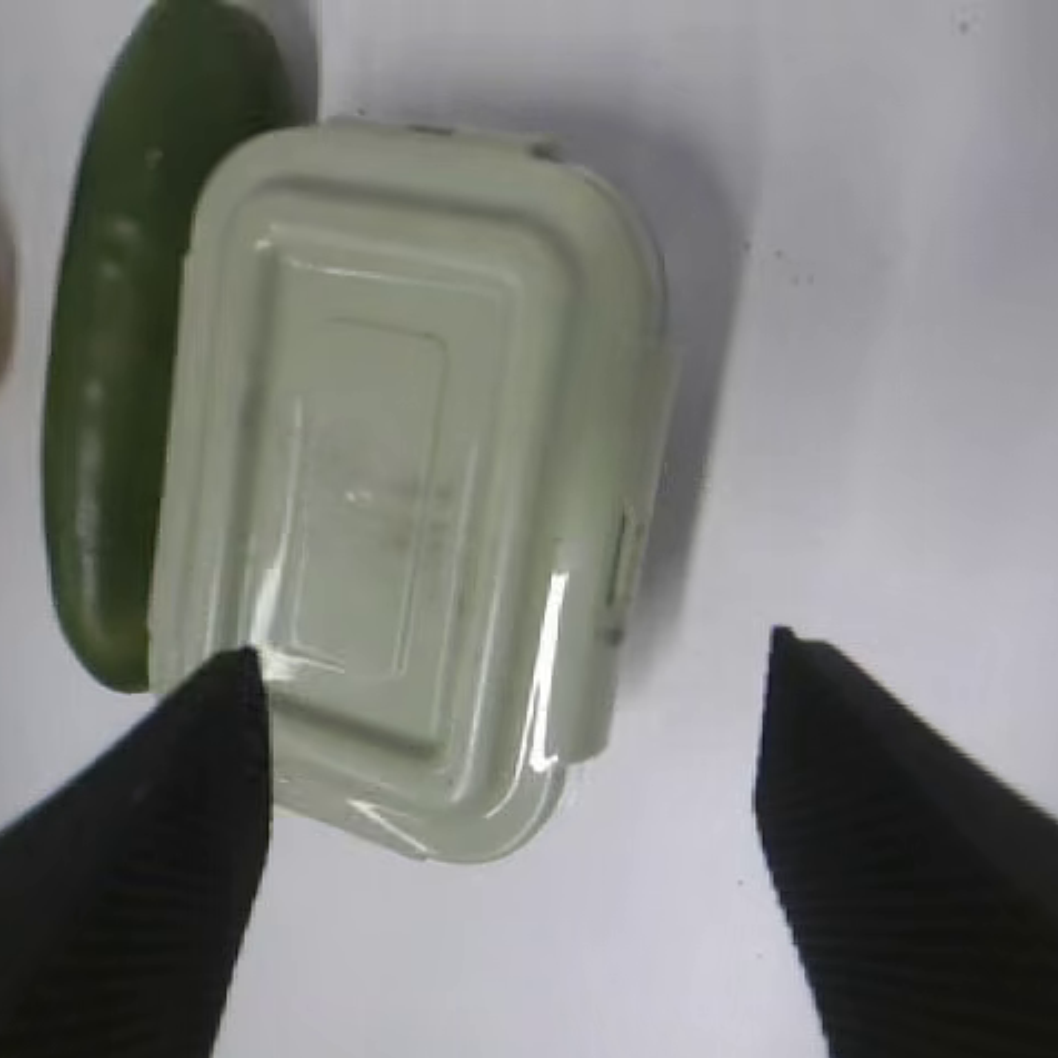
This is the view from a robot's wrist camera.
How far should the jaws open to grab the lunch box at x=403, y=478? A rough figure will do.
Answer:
11 centimeters.
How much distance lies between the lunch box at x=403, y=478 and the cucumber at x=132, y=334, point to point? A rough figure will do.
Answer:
9 centimeters.
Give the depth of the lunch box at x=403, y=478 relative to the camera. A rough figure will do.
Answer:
22 centimeters.
